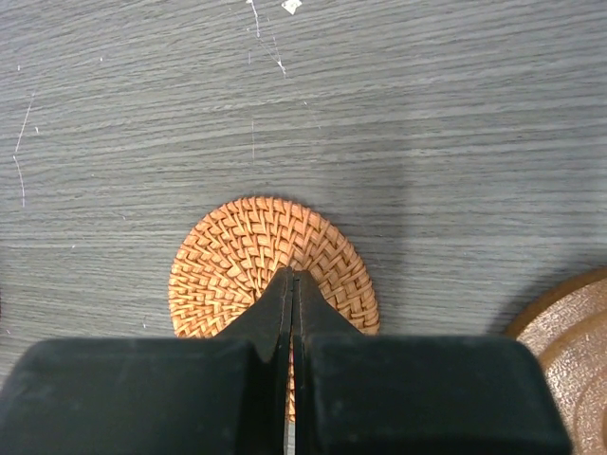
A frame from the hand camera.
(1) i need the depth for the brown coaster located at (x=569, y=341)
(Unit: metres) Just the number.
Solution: 0.119
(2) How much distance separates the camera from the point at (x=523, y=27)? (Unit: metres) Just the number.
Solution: 0.124
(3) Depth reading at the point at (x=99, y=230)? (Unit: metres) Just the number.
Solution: 0.193
